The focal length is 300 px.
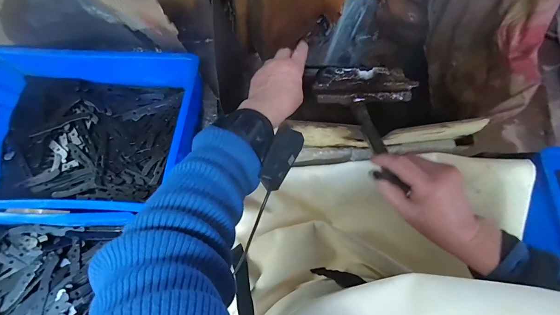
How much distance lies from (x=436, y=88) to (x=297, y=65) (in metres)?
0.330

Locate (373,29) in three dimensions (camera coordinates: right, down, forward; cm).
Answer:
(18.0, -24.7, 57.1)

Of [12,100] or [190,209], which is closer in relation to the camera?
[190,209]

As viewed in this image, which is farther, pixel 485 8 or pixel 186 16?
pixel 186 16

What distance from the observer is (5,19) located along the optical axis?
48.6cm

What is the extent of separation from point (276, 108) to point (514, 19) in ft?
1.295

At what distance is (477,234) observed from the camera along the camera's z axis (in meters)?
0.320

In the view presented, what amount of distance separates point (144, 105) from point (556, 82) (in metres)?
1.640

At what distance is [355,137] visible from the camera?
480 millimetres

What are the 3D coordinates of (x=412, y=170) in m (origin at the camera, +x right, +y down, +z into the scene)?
(0.143, 0.014, 0.321)

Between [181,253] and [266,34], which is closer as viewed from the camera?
[181,253]

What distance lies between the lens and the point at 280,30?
0.588 metres

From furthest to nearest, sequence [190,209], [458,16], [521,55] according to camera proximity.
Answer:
1. [458,16]
2. [521,55]
3. [190,209]

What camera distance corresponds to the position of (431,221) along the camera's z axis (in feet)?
1.041

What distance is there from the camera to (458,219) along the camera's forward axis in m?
0.318

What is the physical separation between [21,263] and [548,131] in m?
2.013

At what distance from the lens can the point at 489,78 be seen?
0.485m

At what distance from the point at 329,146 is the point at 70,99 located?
0.550 m

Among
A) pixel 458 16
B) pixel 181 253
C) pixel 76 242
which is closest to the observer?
pixel 181 253

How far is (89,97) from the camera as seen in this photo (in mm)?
630

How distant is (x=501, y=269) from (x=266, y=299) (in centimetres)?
28.6

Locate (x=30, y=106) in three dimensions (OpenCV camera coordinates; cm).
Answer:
(-52.0, -10.7, 62.1)

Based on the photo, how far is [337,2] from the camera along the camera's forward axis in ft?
1.603
